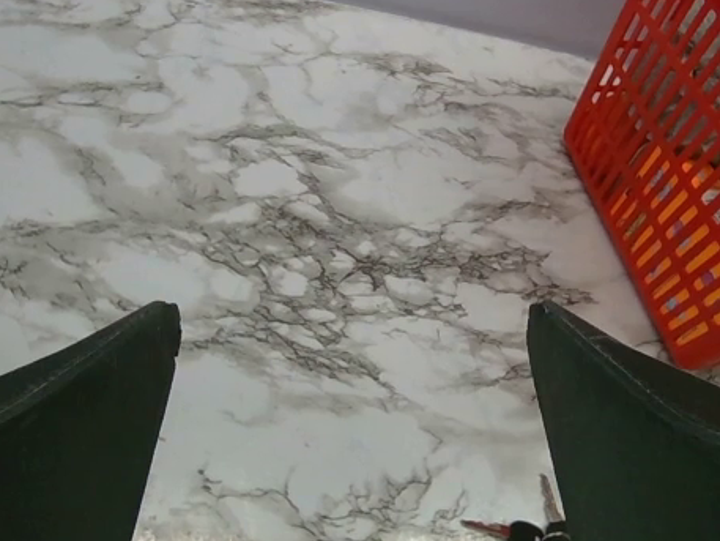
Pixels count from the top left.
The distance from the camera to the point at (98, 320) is 420 mm.
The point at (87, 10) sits 562 mm from the camera.
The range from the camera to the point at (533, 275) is 518 mm.
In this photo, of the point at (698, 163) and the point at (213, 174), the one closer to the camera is the point at (698, 163).
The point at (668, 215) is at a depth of 483 mm.
